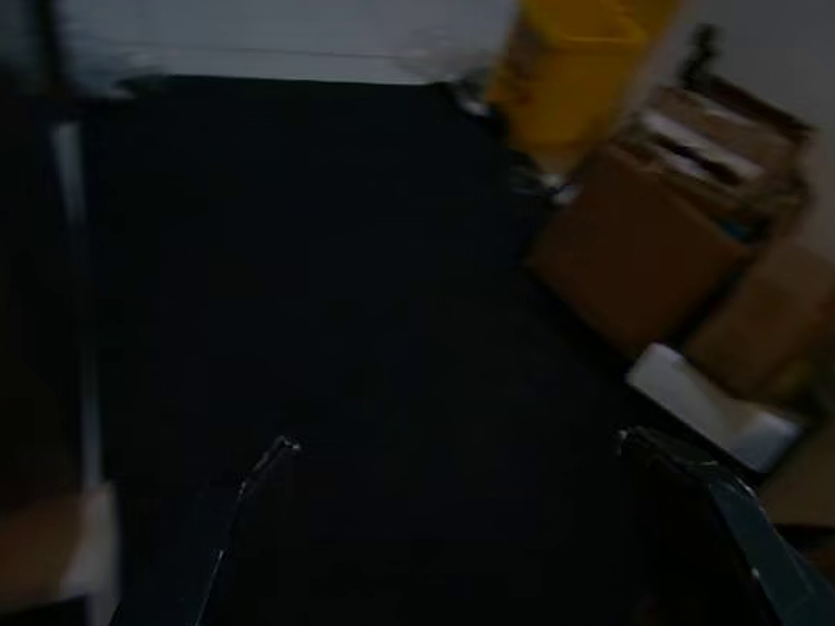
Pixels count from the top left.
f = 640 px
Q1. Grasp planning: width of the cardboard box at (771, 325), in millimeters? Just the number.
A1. 136

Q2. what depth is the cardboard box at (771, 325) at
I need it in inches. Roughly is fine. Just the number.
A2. 34

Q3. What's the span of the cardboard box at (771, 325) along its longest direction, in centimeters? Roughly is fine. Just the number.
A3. 22

